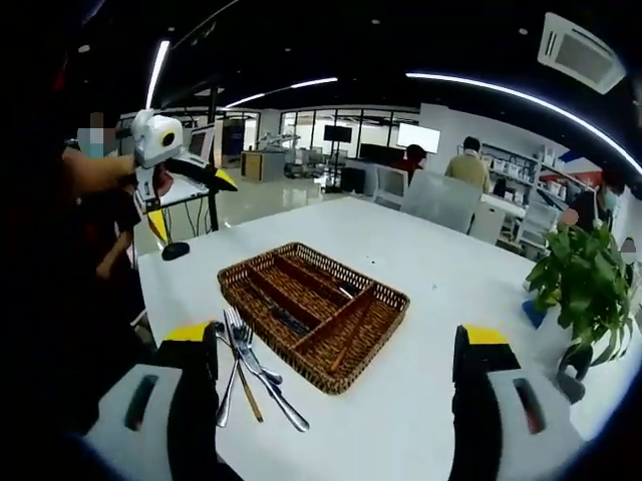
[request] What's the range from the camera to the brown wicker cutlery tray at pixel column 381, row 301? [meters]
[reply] The camera is 0.460 m from the brown wicker cutlery tray at pixel column 381, row 301.
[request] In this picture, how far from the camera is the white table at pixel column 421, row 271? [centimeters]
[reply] It's about 60.6 cm away.
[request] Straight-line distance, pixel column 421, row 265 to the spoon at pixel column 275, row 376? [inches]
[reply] Straight line: 21.5 in.
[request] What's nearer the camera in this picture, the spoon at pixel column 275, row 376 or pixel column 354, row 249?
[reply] It looks like the spoon at pixel column 275, row 376 is nearer.
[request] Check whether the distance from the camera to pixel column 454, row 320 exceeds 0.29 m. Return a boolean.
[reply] True
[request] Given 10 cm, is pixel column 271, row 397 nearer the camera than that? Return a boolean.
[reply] False
